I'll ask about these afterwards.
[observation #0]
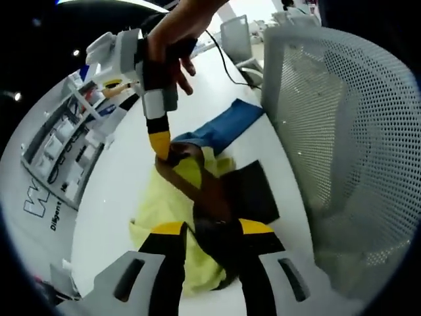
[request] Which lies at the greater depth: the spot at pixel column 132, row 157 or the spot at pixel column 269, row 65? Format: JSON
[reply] {"result": "spot at pixel column 132, row 157"}
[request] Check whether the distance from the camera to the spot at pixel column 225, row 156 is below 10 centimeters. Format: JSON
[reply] {"result": false}
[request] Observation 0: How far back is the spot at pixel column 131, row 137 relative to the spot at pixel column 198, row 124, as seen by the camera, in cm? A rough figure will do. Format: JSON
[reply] {"result_cm": 26}
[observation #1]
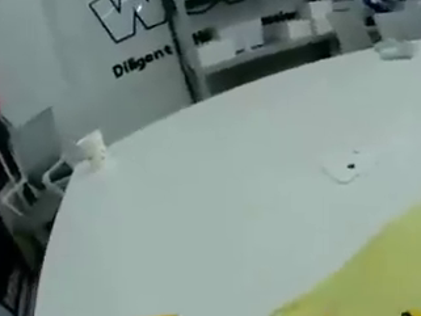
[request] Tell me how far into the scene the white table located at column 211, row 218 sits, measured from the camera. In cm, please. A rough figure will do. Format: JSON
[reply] {"result_cm": 33}
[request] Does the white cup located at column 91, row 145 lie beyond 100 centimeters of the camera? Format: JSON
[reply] {"result": false}
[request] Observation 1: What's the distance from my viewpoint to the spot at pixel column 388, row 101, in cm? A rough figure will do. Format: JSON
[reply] {"result_cm": 45}
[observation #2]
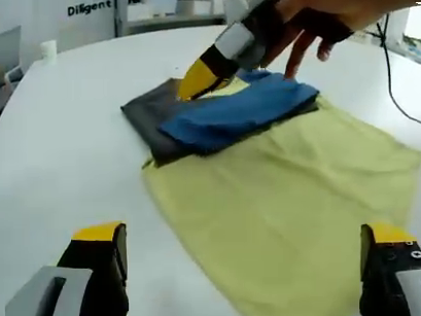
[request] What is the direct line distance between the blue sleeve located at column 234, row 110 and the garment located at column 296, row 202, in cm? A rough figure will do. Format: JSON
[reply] {"result_cm": 17}
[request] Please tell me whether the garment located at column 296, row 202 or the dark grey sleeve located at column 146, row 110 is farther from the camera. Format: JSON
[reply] {"result": "dark grey sleeve"}
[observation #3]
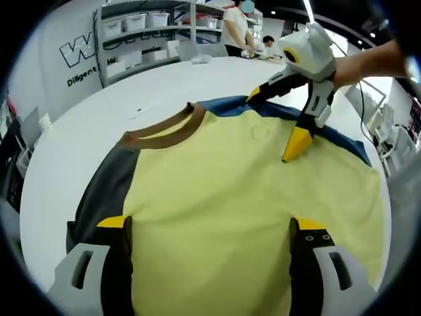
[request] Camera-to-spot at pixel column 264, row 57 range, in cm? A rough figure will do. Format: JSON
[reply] {"result_cm": 113}
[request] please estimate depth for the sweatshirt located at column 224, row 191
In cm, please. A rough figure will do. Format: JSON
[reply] {"result_cm": 13}
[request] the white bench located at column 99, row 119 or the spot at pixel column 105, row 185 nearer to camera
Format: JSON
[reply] {"result": "spot at pixel column 105, row 185"}
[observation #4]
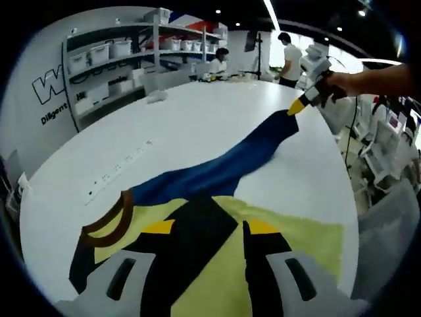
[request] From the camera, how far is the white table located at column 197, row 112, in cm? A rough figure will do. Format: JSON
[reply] {"result_cm": 56}
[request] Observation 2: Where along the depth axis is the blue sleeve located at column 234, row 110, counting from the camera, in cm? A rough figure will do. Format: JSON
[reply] {"result_cm": 33}
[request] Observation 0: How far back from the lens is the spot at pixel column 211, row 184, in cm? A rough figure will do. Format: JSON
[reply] {"result_cm": 18}
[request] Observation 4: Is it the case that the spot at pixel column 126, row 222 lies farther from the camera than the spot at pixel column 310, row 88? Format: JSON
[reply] {"result": false}
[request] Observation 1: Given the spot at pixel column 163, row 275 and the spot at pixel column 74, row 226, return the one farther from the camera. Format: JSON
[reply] {"result": "spot at pixel column 74, row 226"}
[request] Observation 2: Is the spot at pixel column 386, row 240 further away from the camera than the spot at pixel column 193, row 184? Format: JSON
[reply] {"result": false}
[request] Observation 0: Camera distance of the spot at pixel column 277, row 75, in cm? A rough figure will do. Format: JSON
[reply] {"result_cm": 21}
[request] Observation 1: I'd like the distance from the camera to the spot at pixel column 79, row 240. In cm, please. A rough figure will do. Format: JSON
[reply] {"result_cm": 41}
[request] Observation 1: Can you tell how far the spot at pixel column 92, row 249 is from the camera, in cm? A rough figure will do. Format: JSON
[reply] {"result_cm": 37}
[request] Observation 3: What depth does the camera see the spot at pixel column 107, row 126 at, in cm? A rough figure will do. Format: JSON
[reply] {"result_cm": 23}
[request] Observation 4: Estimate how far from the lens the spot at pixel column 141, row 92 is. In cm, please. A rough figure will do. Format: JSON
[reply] {"result_cm": 230}
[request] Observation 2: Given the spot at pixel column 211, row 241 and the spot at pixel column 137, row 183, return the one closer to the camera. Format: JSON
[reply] {"result": "spot at pixel column 211, row 241"}
